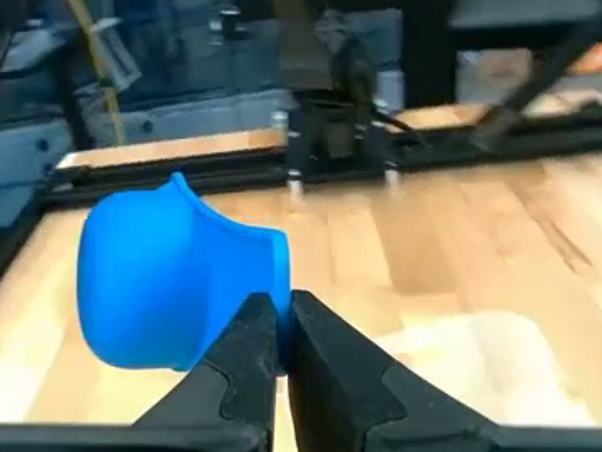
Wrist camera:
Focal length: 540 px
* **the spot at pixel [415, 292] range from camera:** 46.9 cm
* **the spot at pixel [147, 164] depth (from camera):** 69.0 cm
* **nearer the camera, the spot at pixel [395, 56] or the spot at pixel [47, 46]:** The spot at pixel [395, 56]
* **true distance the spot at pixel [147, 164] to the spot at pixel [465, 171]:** 38.7 cm
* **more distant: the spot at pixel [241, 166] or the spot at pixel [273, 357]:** The spot at pixel [241, 166]
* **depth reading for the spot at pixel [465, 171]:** 63.5 cm
